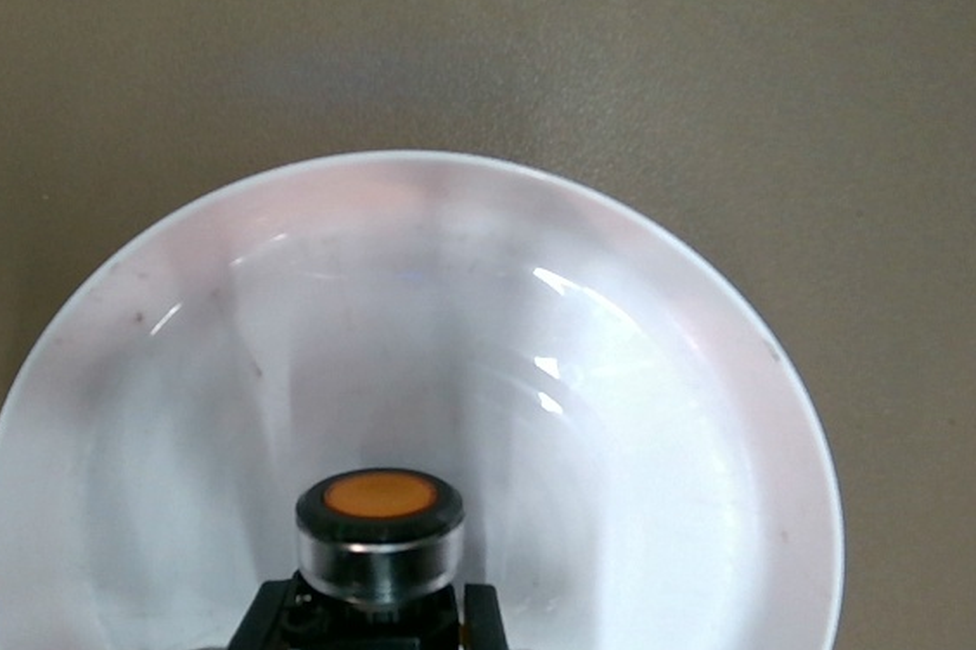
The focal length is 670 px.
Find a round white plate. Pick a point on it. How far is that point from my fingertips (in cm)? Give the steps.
Where the fingertips would meet: at (382, 624), depth ≈ 16.4 cm
Round white plate: at (475, 322), depth ≈ 14.5 cm
Ahead = object depth - fingertip depth = 14.5 - 16.4 = -1.9 cm
Right of the fingertips ≈ 2.1 cm
Down from the fingertips ≈ -7.2 cm
Distance = √(ahead² + right² + down²) = √((-1.9)² + 2.1² + (-7.2)²) = 7.7 cm
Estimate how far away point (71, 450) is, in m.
0.15
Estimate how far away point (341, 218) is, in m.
0.14
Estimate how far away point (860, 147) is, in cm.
14.7
